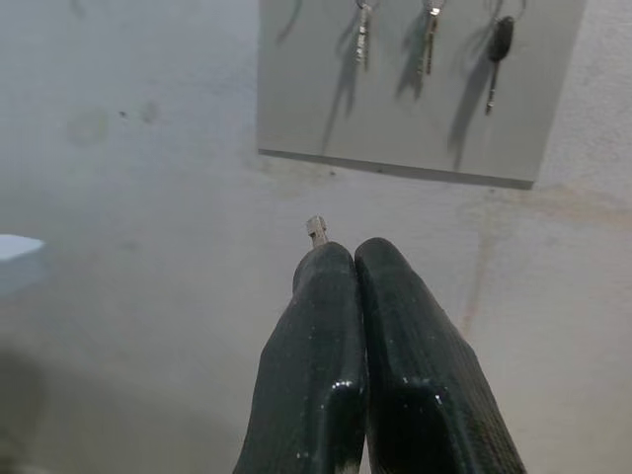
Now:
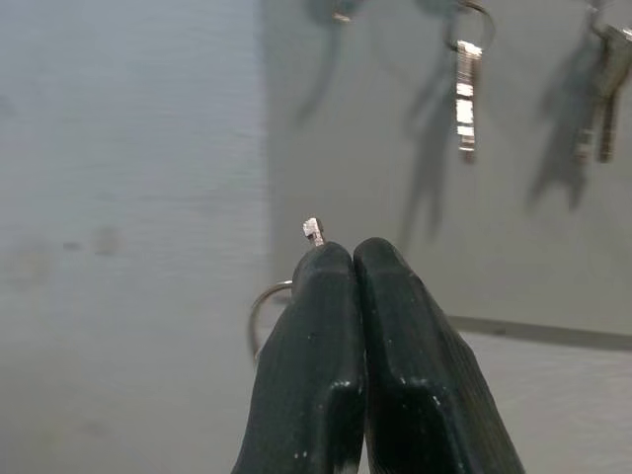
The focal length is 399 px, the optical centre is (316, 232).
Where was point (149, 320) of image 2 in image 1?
[176, 172]
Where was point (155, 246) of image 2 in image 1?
[184, 124]
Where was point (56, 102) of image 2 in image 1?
[125, 29]
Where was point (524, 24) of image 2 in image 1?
out of view
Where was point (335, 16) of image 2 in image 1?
out of view
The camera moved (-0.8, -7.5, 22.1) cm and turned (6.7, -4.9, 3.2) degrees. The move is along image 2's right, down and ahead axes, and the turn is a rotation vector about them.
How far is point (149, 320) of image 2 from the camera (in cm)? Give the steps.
In image 1: (176, 172)
Lens distortion: small
With the camera's turn undone = (176, 172) rotated by (-6.7, 4.9, -3.2) degrees = (213, 227)
Shift in y = 227 - 320 = -93 px
Pixels from centre = 227 - 232 = -5 px
Depth = (focal length · move down - pixels from centre · move ahead) / shift = (399 · (-7.5) - (-5) · 22.1) / (-93) = (-2992.5 - (-110.5)) / (-93) = -2882 / (-93) = 31.0 cm
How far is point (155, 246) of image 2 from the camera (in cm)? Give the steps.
In image 1: (184, 124)
Lens distortion: small
With the camera's turn undone = (184, 124) rotated by (-6.7, 4.9, -3.2) degrees = (219, 181)
Shift in y = 181 - 246 = -65 px
Pixels from centre = 181 - 232 = -51 px
Depth = (focal length · move down - pixels from centre · move ahead) / shift = (399 · (-7.5) - (-51) · 22.1) / (-65) = (-2992.5 - (-1127.1)) / (-65) = -1865.4 / (-65) = 28.7 cm
